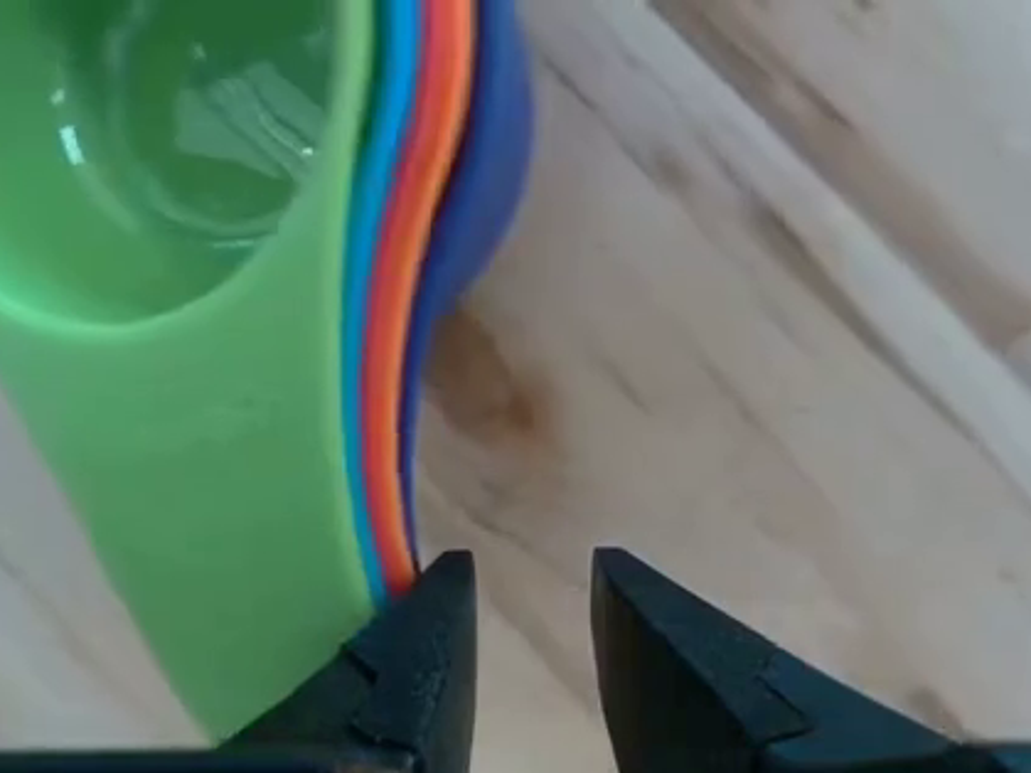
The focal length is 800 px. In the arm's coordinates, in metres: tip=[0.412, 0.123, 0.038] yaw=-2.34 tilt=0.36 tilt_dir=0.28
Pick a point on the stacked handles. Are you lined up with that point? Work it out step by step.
Stacked handles: pixel (392, 493)
Going straight down, the gripper lands at: (592, 506)
Error right in the picture ≈ -0.015 m
Error up in the picture ≈ 0.015 m
Picture right, in the arm's axes = (cos(yaw), sin(yaw)) = (cos(-2.34), sin(-2.34)) = (-0.696, -0.718)
Picture up, in the arm's axes = (-sin(yaw), cos(yaw)) = (0.718, -0.696)
Move = error right * picture right + error up * picture up = -0.015 * (-0.696, -0.718) + 0.015 * (0.718, -0.696) = (0.021, 0.000) m
New position = tip + move = (0.412, 0.123) + (0.021, 0.000) = (0.433, 0.123) m
Distance to move = sqrt(0.021^2 + 0.000^2) = 0.021 m
Lined up (within 0.02 m)? 0.021 >= 0.02, so no
